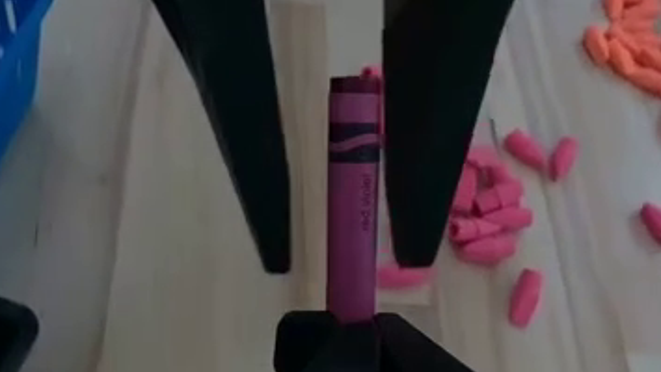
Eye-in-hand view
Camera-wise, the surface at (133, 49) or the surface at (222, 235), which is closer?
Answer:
the surface at (222, 235)
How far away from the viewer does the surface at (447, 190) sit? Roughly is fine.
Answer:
4 inches
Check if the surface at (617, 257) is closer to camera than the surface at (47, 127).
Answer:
no
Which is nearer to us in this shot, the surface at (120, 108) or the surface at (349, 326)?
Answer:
the surface at (349, 326)
